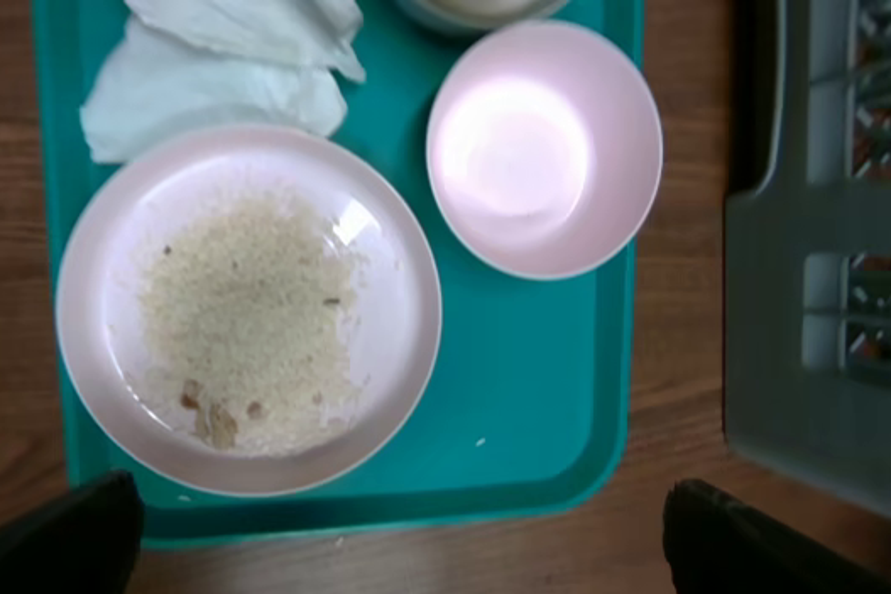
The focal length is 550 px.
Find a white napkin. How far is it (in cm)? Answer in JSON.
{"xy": [176, 87], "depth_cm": 26.3}
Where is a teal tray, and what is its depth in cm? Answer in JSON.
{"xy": [526, 398], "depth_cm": 32.5}
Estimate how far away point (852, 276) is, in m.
0.264
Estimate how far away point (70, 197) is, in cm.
26.7
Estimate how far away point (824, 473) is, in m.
0.287
